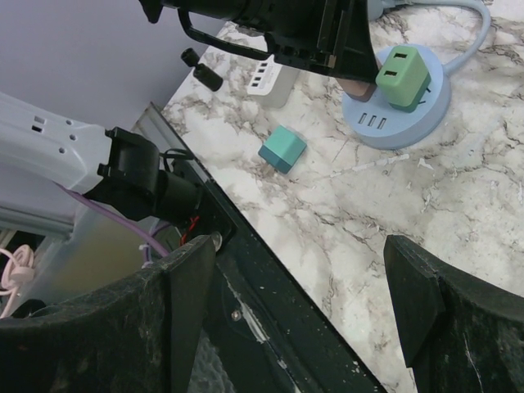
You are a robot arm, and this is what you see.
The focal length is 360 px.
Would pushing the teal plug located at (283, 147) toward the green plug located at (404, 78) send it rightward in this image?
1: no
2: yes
2
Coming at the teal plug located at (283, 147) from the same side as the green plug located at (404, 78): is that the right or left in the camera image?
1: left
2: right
2
